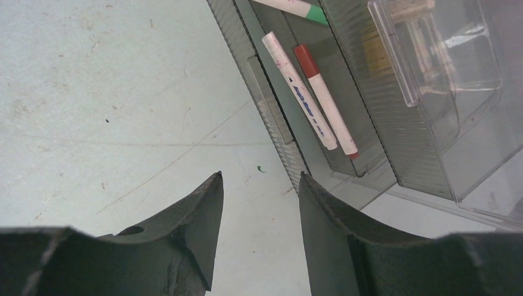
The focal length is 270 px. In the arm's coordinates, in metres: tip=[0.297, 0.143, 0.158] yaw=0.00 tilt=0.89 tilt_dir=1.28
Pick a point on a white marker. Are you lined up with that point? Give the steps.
White marker: at (271, 42)
Going straight down, the gripper lands at: (215, 157)
Offset right in the image: about 0.036 m
Offset up in the image: about 0.103 m
Image right, in the arm's axes = (cos(yaw), sin(yaw)) = (cos(0.00), sin(0.00)) = (1.000, 0.000)
Image up, in the arm's axes = (-sin(yaw), cos(yaw)) = (0.000, 1.000)
Move = offset right * image right + offset up * image up = 0.036 * (1.000, 0.000) + 0.103 * (0.000, 1.000) = (0.036, 0.103) m
Goal = tip + move = (0.297, 0.143) + (0.036, 0.103) = (0.333, 0.246) m
Length of the move = sqrt(0.036^2 + 0.103^2) = 0.109 m
Lined up (within 0.02 m)? 0.109 >= 0.02, so no
